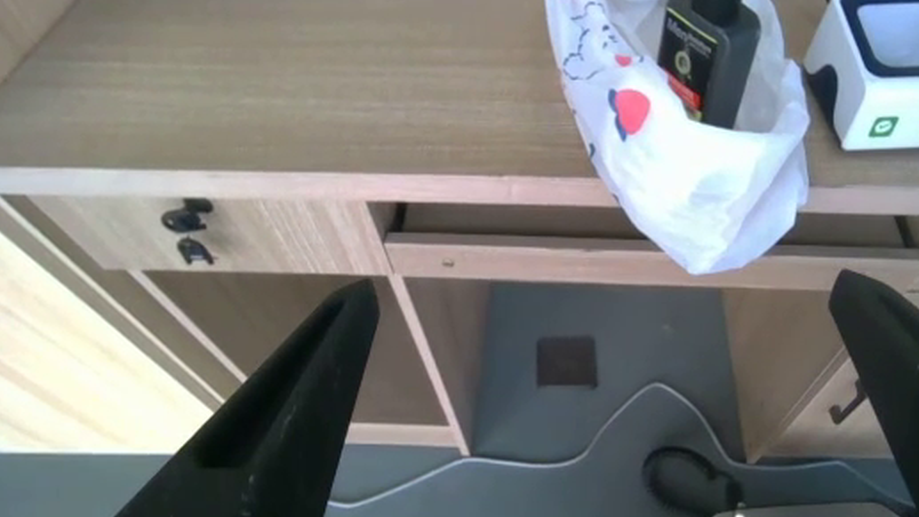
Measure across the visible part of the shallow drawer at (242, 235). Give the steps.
Actual size ≈ 26.6 cm
Endpoints: (67, 233), (361, 237)
Size in pixels = √((361 - 67)² + (237 - 233)²) = 294 px
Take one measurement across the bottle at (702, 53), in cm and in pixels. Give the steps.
Actual size ≈ 6.3 cm
Endpoints: (660, 46), (751, 62)
Size in pixels = √((751 - 660)² + (62 - 46)²) = 92 px
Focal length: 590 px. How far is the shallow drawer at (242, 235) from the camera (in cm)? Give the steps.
Depth = focal length × actual size / size in pixels = 590 × 26.6 / 294 = 53.4 cm
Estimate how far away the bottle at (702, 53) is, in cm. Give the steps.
Depth = focal length × actual size / size in pixels = 590 × 6.3 / 92 = 40.4 cm
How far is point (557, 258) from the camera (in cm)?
52.9
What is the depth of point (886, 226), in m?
0.543
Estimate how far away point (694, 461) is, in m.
1.002
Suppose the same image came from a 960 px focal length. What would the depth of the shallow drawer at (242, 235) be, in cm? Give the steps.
Depth = focal length × actual size / size in pixels = 960 × 26.6 / 294 = 86.9 cm
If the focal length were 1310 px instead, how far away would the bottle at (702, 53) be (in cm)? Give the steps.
Depth = focal length × actual size / size in pixels = 1310 × 6.3 / 92 = 89.7 cm
